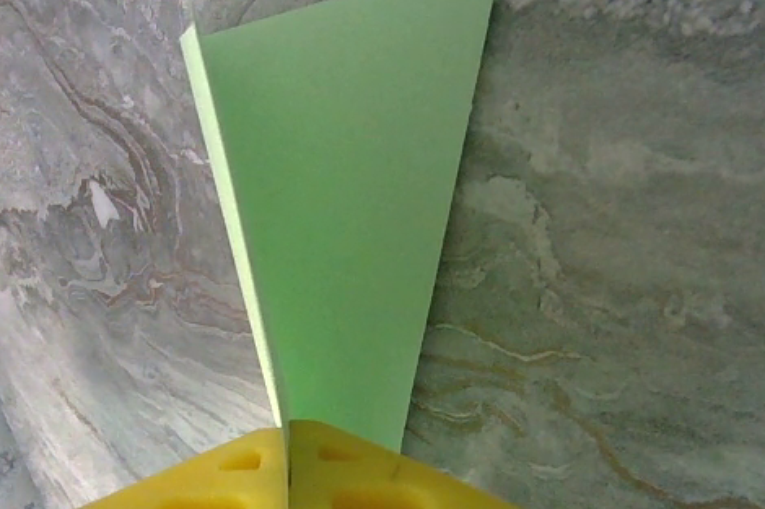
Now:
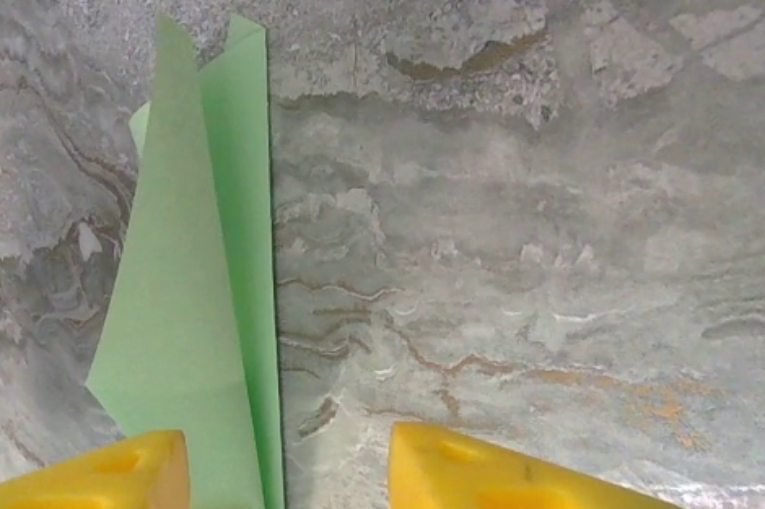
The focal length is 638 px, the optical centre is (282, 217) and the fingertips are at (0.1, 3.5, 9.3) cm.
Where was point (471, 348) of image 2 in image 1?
[742, 487]
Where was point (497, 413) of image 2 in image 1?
out of view
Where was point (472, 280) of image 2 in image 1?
[764, 377]
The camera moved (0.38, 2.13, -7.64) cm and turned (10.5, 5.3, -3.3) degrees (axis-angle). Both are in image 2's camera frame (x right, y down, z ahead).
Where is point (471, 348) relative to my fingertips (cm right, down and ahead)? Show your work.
Same point in image 1: (742, 487)
Lens distortion: small
With the camera's turn undone = (742, 487) rotated by (-10.5, -5.3, 3.3) degrees = (679, 642)
Shift in y = 642 - 348 = 294 px
Pixels from centre = 642 - 217 = 425 px
Depth = (focal length * move down - pixels from centre * move ahead) / shift = (638 * 2.13 - 425 * (-7.64)) / 294 = (1358.94 - (-3247)) / 294 = 4605.94 / 294 = 15.7 cm
Right of the camera = (x - centre x) * depth / focal length = (471 - 282) * 15.7 / 638 = 4.7 cm
Down from the camera = (y - centre y) * depth / focal length = (348 - 217) * 15.7 / 638 = 3.2 cm
Offset = (right, down, depth) - fingertips = (4.7, 3.2, 15.7) - (0.1, 3.5, 9.3) = (4.6, -0.3, 6.4) cm
If I closed now, would that point be between the fingertips? no
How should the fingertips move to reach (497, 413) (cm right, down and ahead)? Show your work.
Same point in image 1: out of view, so can't triangulate
Depth ~ 15.4 cm
Right of the camera = (x - centre x) * depth / focal length = (497 - 282) * 15.4 / 638 = 5.2 cm
Down from the camera = (y - centre y) * depth / focal length = (413 - 217) * 15.4 / 638 = 4.7 cm
Offset = (right, down, depth) - fingertips = (5.2, 4.7, 15.4) - (0.1, 3.5, 9.3) = (5.1, 1.2, 6.1) cm
If I closed now, would that point be between the fingertips? no
